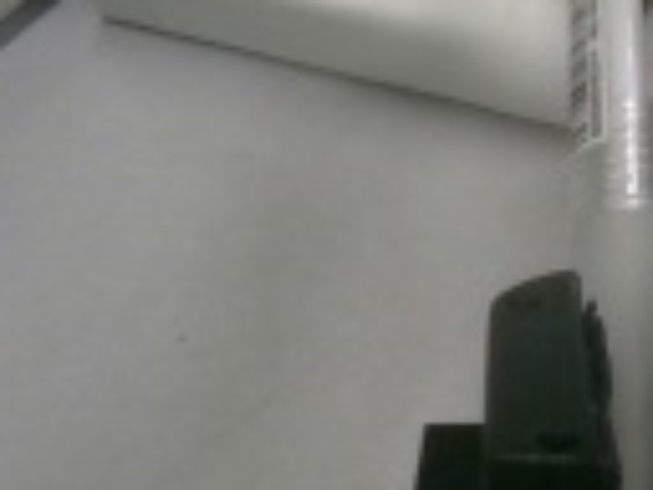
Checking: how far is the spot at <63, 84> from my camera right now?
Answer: 19.0 cm
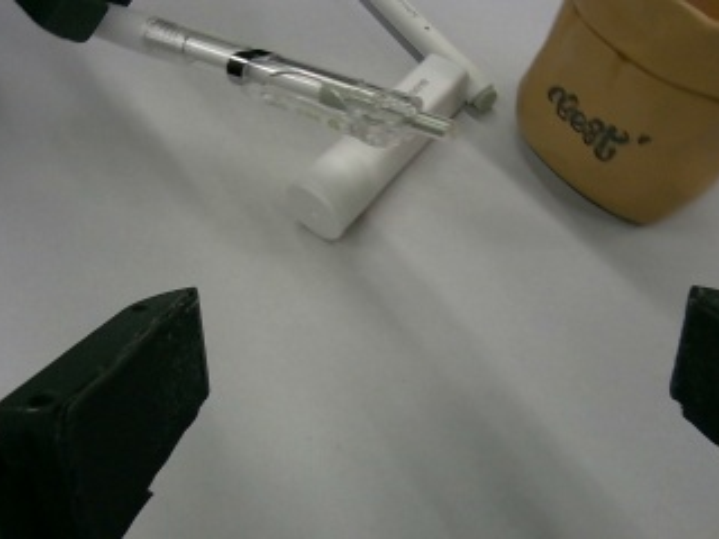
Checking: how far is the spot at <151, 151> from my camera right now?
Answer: 20.6 cm
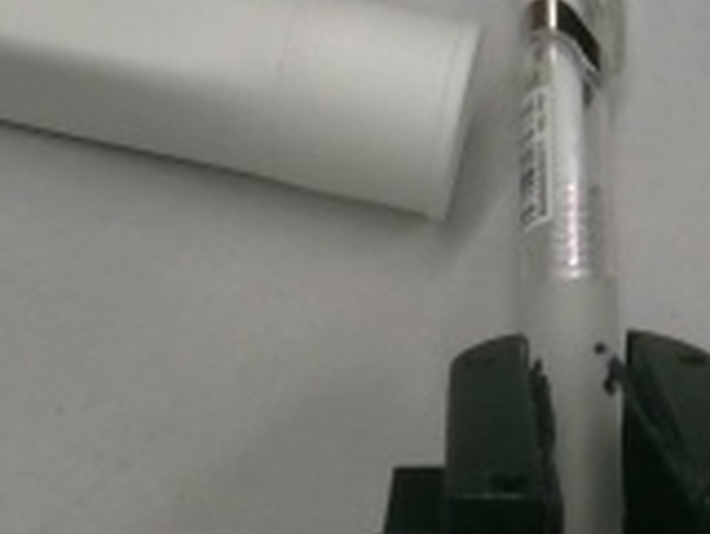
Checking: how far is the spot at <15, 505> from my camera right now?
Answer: 11.4 cm
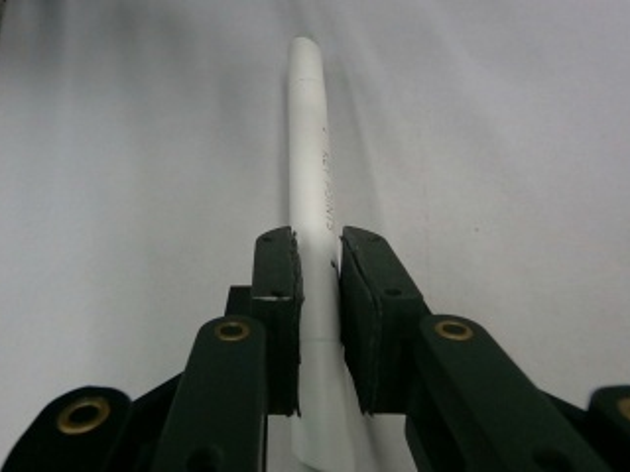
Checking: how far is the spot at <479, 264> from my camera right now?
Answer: 13.7 cm
